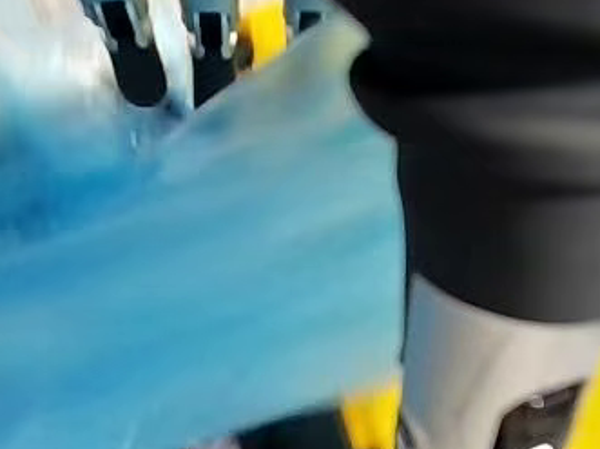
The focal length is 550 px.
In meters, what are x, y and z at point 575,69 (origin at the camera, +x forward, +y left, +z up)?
(0.058, -0.029, 0.016)

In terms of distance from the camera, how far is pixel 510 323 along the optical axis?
70 mm

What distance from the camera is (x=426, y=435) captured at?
85 millimetres

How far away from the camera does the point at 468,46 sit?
5.8 centimetres

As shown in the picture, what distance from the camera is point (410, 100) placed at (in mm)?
62

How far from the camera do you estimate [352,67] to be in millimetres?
67

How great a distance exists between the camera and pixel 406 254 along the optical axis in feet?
0.273

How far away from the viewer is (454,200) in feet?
0.230

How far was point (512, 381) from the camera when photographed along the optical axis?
7.0 cm

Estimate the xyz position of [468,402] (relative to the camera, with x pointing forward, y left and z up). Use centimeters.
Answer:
(7.3, -2.2, -2.3)

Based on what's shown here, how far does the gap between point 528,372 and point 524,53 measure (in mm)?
39

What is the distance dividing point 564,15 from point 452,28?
0.010 m

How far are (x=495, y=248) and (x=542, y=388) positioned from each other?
1.9 centimetres

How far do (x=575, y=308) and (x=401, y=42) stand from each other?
0.125 feet

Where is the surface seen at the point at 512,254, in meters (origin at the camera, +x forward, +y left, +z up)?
(0.068, -0.026, -0.004)

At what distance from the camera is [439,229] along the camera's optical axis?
0.074 meters
